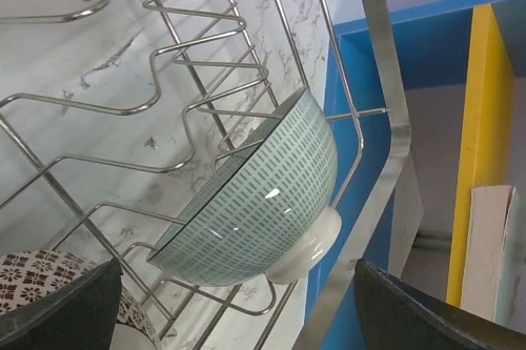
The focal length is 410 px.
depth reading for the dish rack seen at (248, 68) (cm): 32.3
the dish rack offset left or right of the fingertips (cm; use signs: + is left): -0.9
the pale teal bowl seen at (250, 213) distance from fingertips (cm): 2.2
